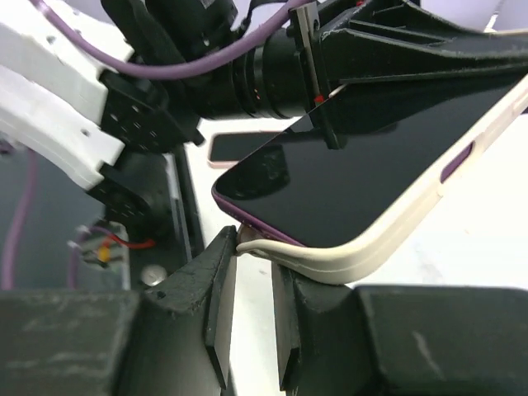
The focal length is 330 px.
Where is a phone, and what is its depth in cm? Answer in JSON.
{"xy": [336, 190], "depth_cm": 10.2}
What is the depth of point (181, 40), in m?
0.198
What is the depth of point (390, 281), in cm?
40.2
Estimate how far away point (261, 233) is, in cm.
10.7
